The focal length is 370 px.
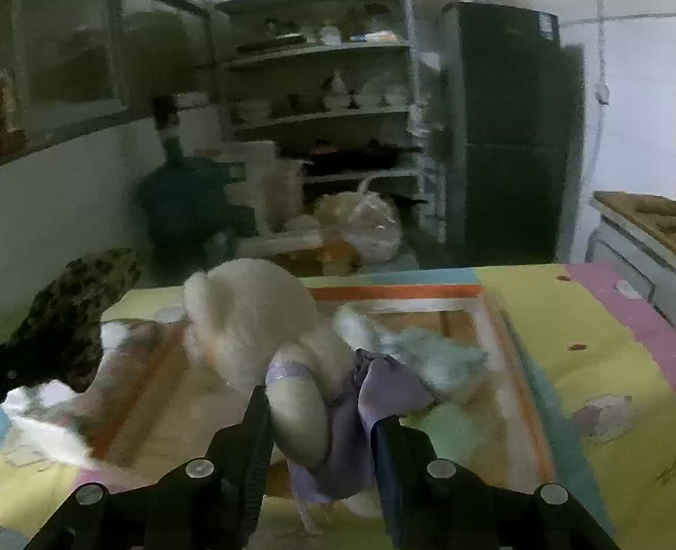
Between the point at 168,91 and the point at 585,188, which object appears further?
the point at 585,188

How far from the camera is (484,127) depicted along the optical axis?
1.608 m

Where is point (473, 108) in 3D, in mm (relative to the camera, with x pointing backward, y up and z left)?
(-1566, 794, -641)

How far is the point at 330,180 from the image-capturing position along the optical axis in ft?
6.439

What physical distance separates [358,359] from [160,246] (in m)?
1.063

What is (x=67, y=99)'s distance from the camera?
738 millimetres

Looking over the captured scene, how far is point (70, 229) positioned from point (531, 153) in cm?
195.4

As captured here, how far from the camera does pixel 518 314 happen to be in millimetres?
352

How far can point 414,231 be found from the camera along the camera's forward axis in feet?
7.144

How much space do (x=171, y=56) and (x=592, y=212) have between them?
7.388 feet

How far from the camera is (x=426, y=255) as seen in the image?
2.184 m

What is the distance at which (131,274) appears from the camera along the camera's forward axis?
174mm

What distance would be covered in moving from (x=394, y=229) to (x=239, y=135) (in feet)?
4.145

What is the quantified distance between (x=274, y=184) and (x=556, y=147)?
4.815 feet

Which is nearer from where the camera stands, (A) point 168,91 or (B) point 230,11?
(A) point 168,91

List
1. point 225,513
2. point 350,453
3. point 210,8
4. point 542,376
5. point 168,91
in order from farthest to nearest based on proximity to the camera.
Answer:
point 210,8 → point 168,91 → point 542,376 → point 350,453 → point 225,513

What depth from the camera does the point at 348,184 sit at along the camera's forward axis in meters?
1.989

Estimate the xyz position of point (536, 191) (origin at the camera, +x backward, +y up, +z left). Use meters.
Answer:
(-1.786, 0.463, -1.074)

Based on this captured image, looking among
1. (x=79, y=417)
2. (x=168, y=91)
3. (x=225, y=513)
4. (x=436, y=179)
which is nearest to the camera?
(x=225, y=513)

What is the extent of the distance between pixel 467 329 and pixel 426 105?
167.8 centimetres

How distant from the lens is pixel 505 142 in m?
1.647

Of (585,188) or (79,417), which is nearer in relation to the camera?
(79,417)

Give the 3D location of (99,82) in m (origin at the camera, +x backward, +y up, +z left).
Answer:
(-0.885, 0.620, 0.736)
